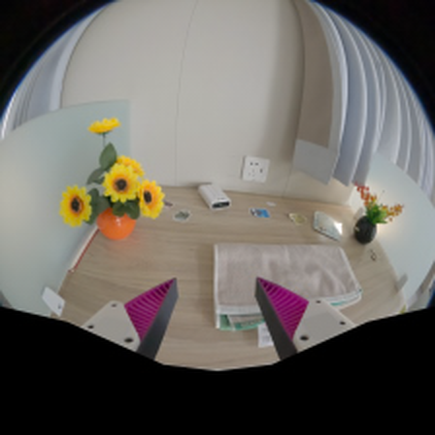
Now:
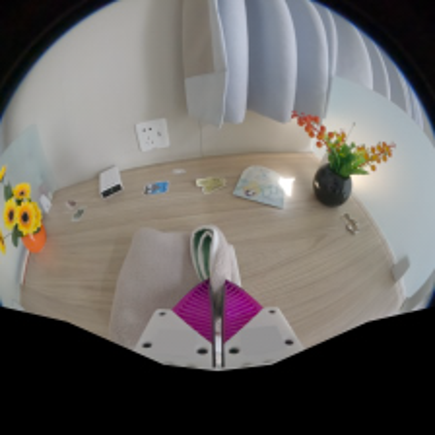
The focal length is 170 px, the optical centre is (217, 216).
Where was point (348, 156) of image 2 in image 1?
[377, 211]
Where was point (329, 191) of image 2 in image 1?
[363, 233]
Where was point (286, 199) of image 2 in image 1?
[340, 235]
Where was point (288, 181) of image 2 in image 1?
[339, 224]
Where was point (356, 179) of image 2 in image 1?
[379, 227]
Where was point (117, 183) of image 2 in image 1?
[227, 200]
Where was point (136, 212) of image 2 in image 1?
[252, 228]
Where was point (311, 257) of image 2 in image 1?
[357, 269]
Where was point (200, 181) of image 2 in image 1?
[291, 215]
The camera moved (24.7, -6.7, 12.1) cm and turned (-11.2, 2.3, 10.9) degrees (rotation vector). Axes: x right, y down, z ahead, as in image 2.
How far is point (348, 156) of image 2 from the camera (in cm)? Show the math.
In image 1: (377, 211)
Lens distortion: too large to triangulate
Depth by eye ~ 26.6 cm
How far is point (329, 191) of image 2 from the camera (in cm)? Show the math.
In image 1: (363, 233)
Lens distortion: too large to triangulate
Depth by eye ~ 31.7 cm
